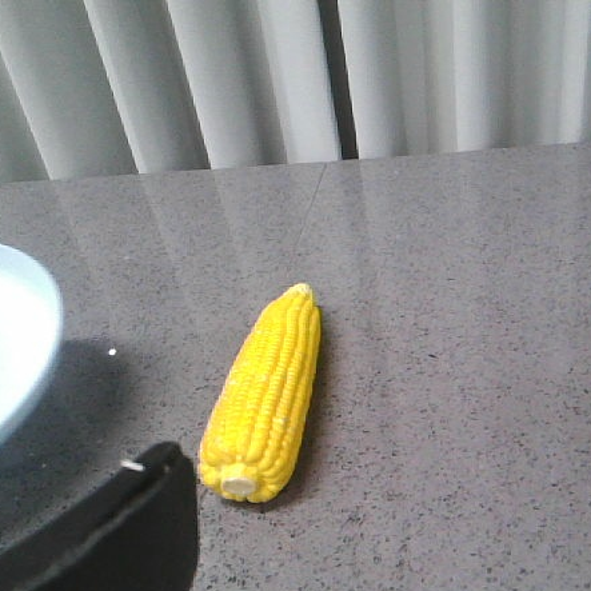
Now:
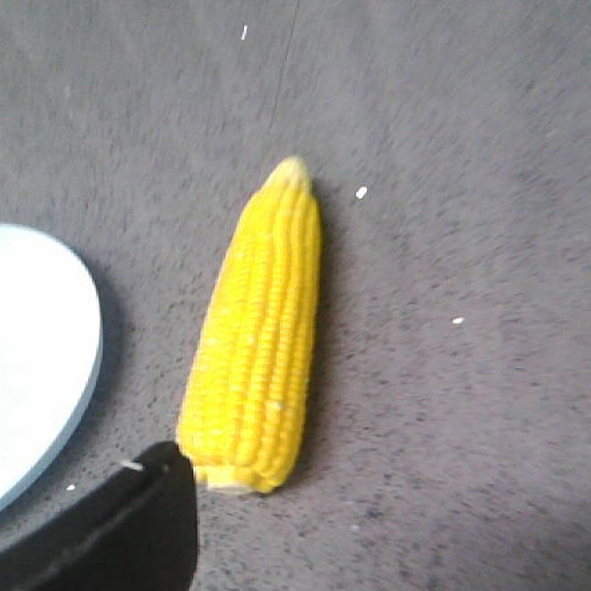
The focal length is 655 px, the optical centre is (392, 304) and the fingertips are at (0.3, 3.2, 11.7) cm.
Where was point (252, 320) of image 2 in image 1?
[266, 367]
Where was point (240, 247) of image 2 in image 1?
[260, 328]
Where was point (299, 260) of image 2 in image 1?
[304, 337]
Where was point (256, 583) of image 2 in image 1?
[252, 572]
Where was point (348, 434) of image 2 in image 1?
[335, 467]
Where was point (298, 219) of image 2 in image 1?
[304, 313]
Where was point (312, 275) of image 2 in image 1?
[313, 349]
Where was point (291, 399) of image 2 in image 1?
[292, 422]
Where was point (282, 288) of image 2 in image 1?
[290, 351]
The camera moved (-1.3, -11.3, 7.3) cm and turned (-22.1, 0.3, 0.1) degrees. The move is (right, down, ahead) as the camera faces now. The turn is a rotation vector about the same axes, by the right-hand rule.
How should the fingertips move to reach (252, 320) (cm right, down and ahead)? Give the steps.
In image 1: (266, 367)
Lens distortion: small
With the camera's turn undone = (266, 367) rotated by (22.1, -0.3, -0.1) degrees = (257, 109)
Shift in y = 109 − 320 = -211 px
Pixels from centre = 109 − 304 = -195 px
Depth = (focal length × move down − pixels from centre × move ahead) ÷ shift = (655 × (-11.3) − (-195) × 7.3) ÷ (-211) = (-7401.5 − (-1423.5)) ÷ (-211) = -5978 ÷ (-211) = 28.3 cm
Right of the camera = (x − centre x) × depth ÷ focal length = (252 − 392) × 28.3 ÷ 655 = -6.0 cm
Down from the camera = (y − centre y) × depth ÷ focal length = (320 − 304) × 28.3 ÷ 655 = 0.7 cm
Offset = (right, down, depth) − fingertips = (-6.0, 0.7, 28.3) − (0.3, 3.2, 11.7) = (-6.3, -2.5, 16.6) cm
Would the fingertips close on that exact spot? no
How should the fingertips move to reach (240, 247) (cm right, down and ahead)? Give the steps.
In image 1: (260, 328)
Lens distortion: small
With the camera's turn undone = (260, 328) rotated by (22.1, -0.3, -0.1) degrees = (248, 66)
Shift in y = 66 − 247 = -181 px
Pixels from centre = 66 − 304 = -238 px
Depth = (focal length × move down − pixels from centre × move ahead) ÷ shift = (655 × (-11.3) − (-238) × 7.3) ÷ (-181) = (-7401.5 − (-1737.4)) ÷ (-181) = -5664.1 ÷ (-181) = 31.3 cm
Right of the camera = (x − centre x) × depth ÷ focal length = (240 − 392) × 31.3 ÷ 655 = -7.3 cm
Down from the camera = (y − centre y) × depth ÷ focal length = (247 − 304) × 31.3 ÷ 655 = -2.7 cm
Offset = (right, down, depth) − fingertips = (-7.3, -2.7, 31.3) − (0.3, 3.2, 11.7) = (-7.6, -5.9, 19.6) cm
Would the fingertips close on that exact spot? no
